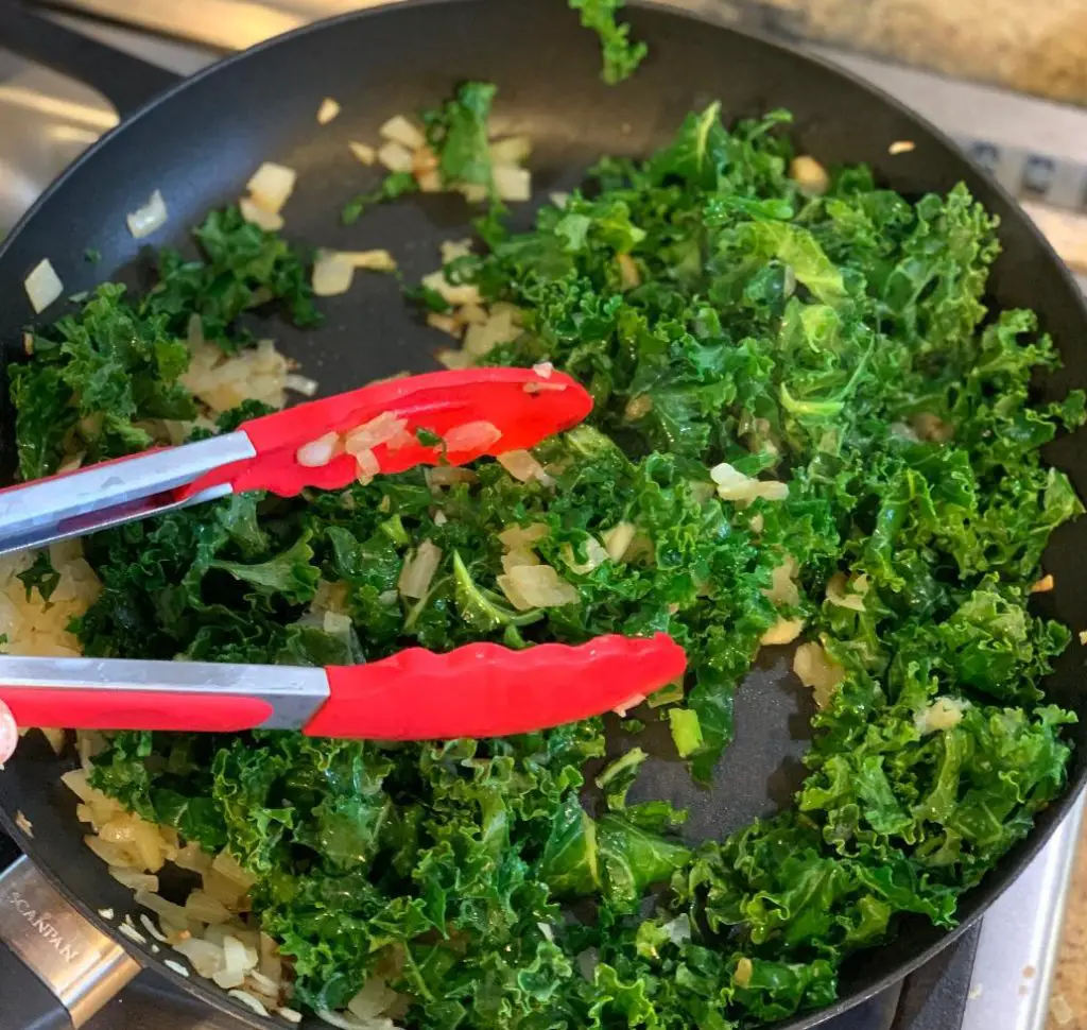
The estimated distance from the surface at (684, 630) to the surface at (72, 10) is 27.7 cm.
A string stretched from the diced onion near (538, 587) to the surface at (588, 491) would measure 2.8 cm.
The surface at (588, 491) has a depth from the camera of 45.8 cm.
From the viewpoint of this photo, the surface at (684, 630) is 45.1 cm away.
